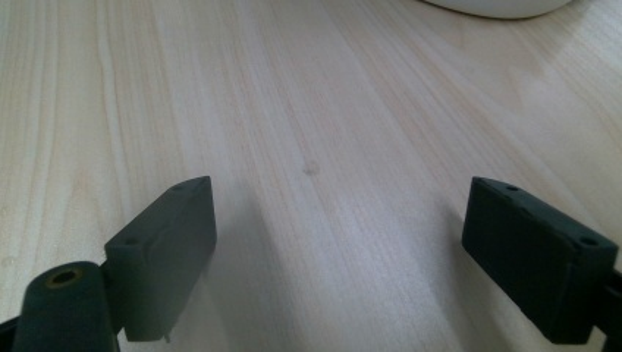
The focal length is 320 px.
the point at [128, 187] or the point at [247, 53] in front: The point at [128, 187].
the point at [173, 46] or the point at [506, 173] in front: The point at [506, 173].
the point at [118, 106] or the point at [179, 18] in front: The point at [118, 106].
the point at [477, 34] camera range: 0.150 meters.
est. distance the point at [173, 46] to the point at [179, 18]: 0.020 meters.
